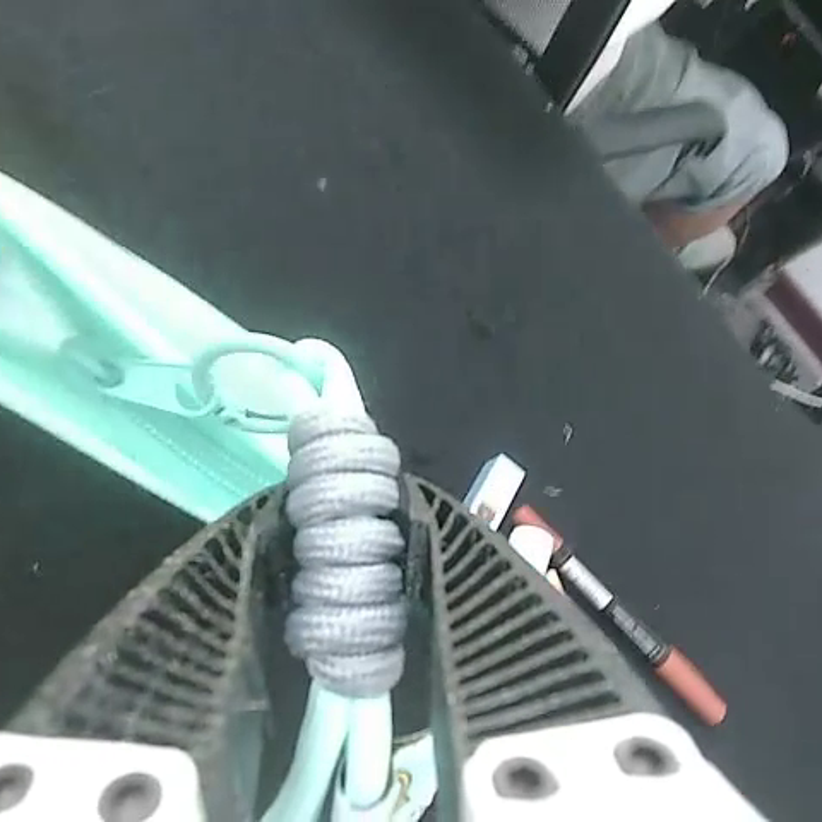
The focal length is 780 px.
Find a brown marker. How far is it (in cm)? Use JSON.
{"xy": [665, 658], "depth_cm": 36.9}
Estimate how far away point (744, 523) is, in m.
0.43
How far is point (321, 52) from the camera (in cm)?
42.6
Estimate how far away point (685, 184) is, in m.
1.01
